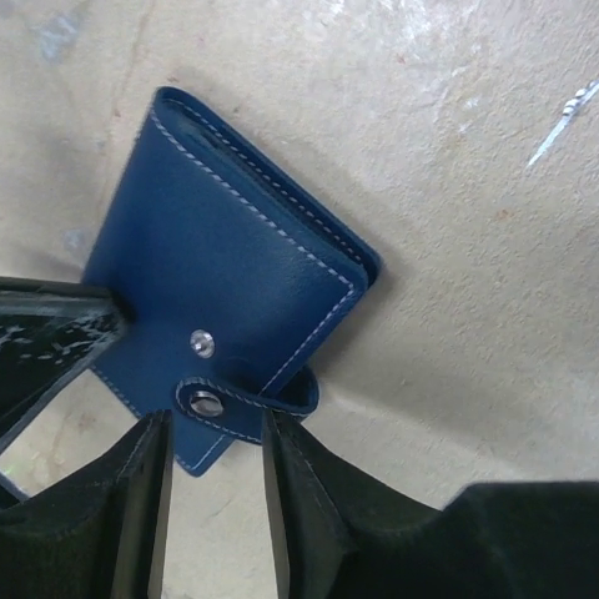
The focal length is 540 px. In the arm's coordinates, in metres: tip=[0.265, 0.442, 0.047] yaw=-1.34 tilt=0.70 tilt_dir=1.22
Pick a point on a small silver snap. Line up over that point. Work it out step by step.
Small silver snap: at (206, 404)
Going straight down, the gripper lands at: (242, 417)
Gap right in the picture ≈ -0.010 m
Gap up in the picture ≈ 0.003 m
Picture right, in the arm's axes = (cos(yaw), sin(yaw)) = (cos(-1.34), sin(-1.34)) = (0.229, -0.973)
Picture up, in the arm's axes = (-sin(yaw), cos(yaw)) = (0.973, 0.229)
Move = gap right × picture right + gap up × picture up = -0.010 × (0.229, -0.973) + 0.003 × (0.973, 0.229) = (0.001, 0.010) m
Target = tip + move = (0.265, 0.442) + (0.001, 0.010) = (0.266, 0.452) m
Distance to move = √(0.001² + 0.010²) = 0.010 m
Lined up before the move (within 0.02 m)? 0.010 < 0.02, so yes
